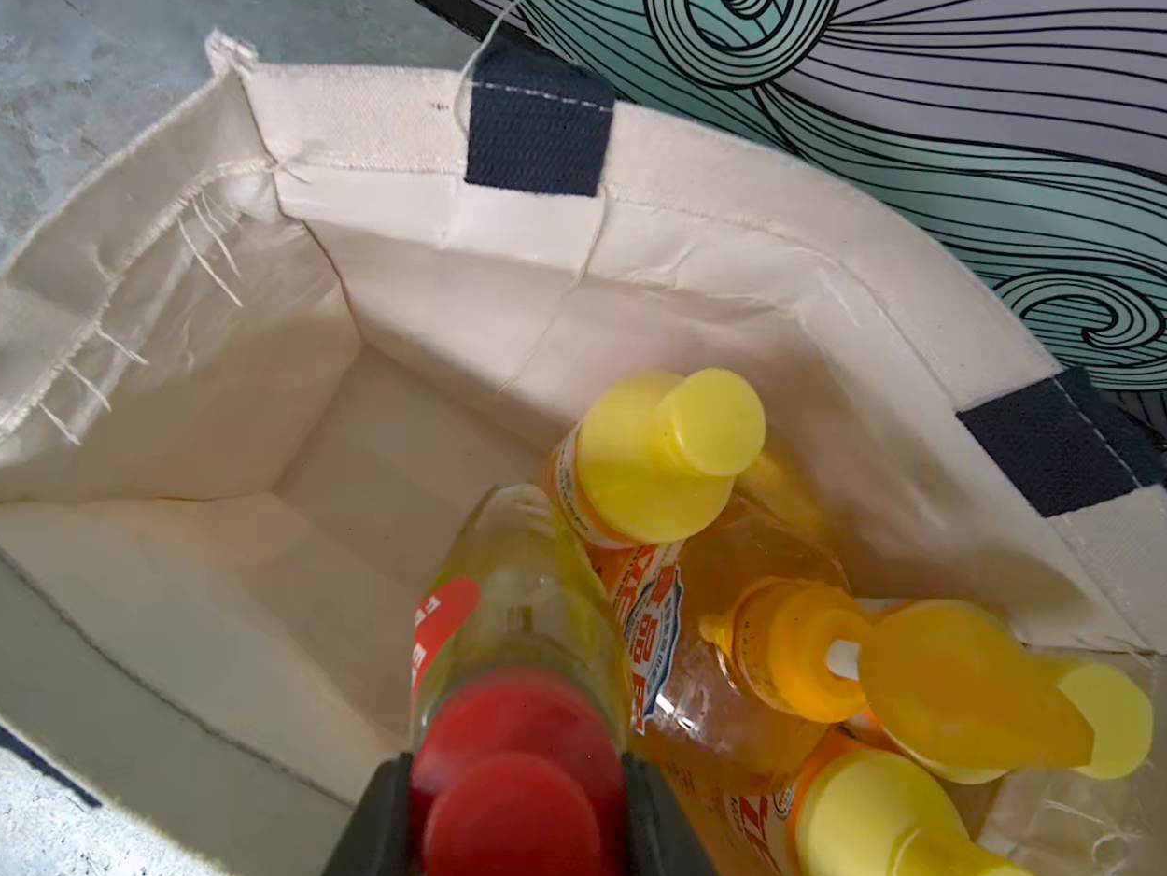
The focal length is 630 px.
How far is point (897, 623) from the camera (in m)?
0.15
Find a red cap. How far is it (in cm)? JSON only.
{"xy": [517, 785], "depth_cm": 7.7}
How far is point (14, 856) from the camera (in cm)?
33.3
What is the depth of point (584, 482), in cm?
20.7
